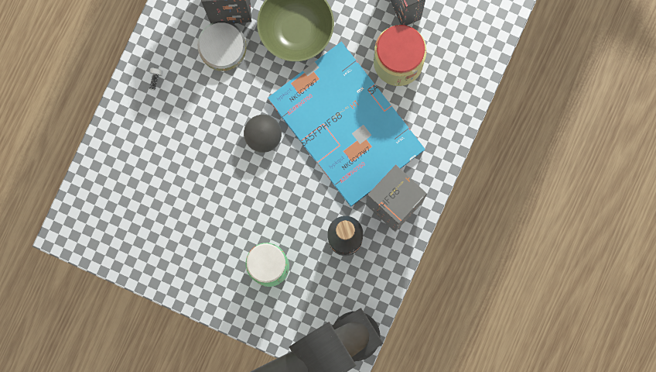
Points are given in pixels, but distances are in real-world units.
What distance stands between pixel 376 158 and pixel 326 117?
0.372 ft

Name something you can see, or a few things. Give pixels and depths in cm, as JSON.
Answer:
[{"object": "box", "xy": [395, 198], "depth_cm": 270.4}, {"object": "ball", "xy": [262, 133], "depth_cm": 284.7}]

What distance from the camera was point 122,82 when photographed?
2.92 metres

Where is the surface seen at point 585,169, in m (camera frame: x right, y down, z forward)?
(0.567, -0.037, 3.630)

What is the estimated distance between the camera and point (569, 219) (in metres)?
3.62

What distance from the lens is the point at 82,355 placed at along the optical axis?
3602mm

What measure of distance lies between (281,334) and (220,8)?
57.4cm

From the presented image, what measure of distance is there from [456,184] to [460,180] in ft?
0.04

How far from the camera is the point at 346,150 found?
9.483 feet

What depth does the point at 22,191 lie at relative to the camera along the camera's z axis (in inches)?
143.23

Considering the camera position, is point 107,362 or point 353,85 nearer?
point 353,85

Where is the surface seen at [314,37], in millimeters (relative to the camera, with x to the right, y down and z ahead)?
(-24, -263, 2924)

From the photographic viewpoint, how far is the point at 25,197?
363.7 cm

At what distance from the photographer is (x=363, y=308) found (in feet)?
9.46

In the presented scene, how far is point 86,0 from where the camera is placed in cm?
367.8

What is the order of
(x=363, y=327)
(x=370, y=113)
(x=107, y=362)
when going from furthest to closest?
1. (x=107, y=362)
2. (x=370, y=113)
3. (x=363, y=327)

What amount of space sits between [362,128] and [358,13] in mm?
209

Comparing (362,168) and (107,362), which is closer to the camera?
(362,168)
